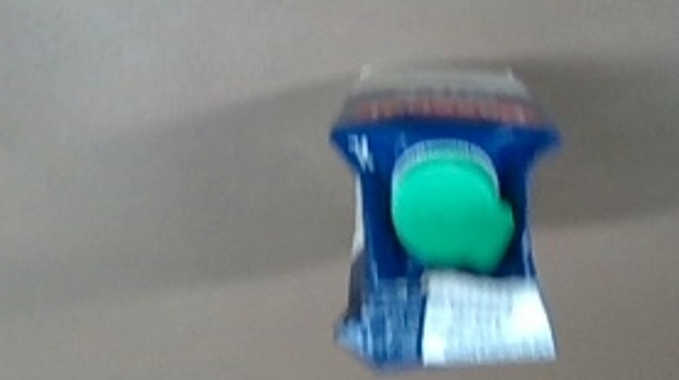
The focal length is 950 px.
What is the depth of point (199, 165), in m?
0.476
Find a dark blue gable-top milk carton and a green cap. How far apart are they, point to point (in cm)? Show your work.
Dark blue gable-top milk carton: at (440, 143), depth ≈ 27.7 cm
Green cap: at (454, 221), depth ≈ 27.4 cm
Offset in the image plane ≈ 2.3 cm
Depth offset = 27.7 − 27.4 = 0.3 cm
Total distance = √(offset in the image plane² + depth offset²) = √(2.3² + 0.3²) = 2.3 cm
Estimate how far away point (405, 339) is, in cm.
27.9
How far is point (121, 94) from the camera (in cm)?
47.2
